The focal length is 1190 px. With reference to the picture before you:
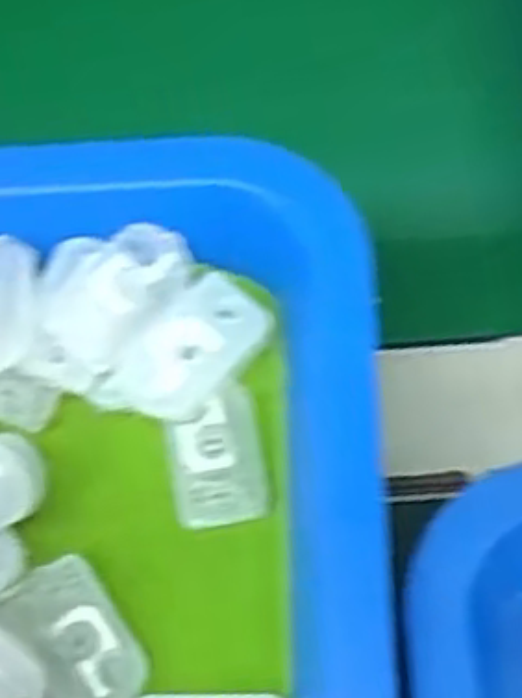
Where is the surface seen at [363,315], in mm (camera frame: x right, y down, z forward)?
(24, -7, 278)

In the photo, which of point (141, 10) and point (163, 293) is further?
point (141, 10)

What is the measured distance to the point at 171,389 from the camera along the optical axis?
285 millimetres

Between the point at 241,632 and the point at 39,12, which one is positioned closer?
the point at 241,632

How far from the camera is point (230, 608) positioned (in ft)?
0.89

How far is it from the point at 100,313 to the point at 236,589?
0.238 ft

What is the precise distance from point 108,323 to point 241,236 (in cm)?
3.8

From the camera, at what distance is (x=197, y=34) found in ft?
1.83

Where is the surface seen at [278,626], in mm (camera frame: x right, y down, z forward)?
(4, 64, 269)

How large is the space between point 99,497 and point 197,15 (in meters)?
0.33

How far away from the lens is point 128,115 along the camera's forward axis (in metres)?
0.55

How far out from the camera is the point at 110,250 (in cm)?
29.5

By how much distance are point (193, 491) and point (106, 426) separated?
1.12 inches

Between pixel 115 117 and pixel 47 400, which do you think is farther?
pixel 115 117

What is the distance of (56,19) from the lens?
1.747 ft

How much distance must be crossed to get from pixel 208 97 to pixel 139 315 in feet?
0.97

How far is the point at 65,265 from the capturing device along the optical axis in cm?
29.3

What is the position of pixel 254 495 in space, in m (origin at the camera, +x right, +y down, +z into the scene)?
(-0.002, 0.035, 0.283)

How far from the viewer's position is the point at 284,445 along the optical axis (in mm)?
286

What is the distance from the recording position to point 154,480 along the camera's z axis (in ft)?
0.94

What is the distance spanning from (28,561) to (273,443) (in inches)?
2.54
